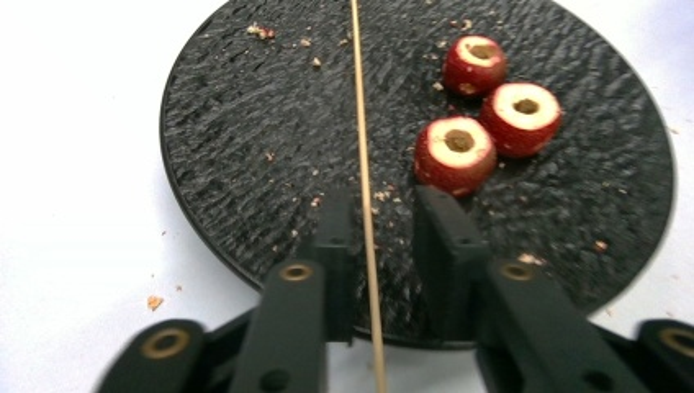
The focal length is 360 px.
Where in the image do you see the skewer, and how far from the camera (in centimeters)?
[364,172], 14.2 centimeters

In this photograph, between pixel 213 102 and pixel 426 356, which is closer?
pixel 426 356

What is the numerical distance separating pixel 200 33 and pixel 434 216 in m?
0.142

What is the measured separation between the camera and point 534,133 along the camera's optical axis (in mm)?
136

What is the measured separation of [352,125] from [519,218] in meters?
0.077

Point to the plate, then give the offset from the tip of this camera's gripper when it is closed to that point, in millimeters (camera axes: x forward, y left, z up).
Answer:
(247, 123), offset (33, 51, 38)

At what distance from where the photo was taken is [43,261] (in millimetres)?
129

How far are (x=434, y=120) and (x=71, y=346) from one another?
0.529ft

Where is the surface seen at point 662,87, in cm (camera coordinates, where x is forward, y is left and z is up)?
(19.4, -17.3, 6.0)

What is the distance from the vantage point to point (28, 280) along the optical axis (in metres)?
0.125

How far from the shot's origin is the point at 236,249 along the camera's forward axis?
0.112 metres

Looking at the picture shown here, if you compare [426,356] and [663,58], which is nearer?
[426,356]

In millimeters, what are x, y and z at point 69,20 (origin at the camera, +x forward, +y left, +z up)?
(197, 155, 98)

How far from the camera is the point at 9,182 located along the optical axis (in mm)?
144

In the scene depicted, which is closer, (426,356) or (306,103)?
(426,356)

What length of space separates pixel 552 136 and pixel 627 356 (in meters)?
0.117

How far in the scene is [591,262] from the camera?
0.118m

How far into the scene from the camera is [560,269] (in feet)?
0.386

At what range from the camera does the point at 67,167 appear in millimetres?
150
